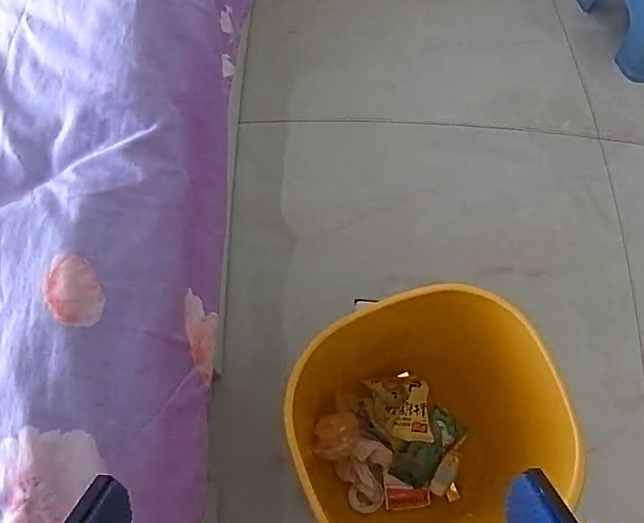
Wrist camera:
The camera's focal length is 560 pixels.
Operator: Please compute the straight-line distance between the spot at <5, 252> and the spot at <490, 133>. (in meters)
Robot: 0.828
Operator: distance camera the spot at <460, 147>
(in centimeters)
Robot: 92.8
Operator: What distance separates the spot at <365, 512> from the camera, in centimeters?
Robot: 55.8
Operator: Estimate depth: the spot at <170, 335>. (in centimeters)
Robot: 35.6
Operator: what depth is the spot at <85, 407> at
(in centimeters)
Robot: 29.3
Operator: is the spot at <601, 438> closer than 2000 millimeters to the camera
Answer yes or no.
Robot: yes
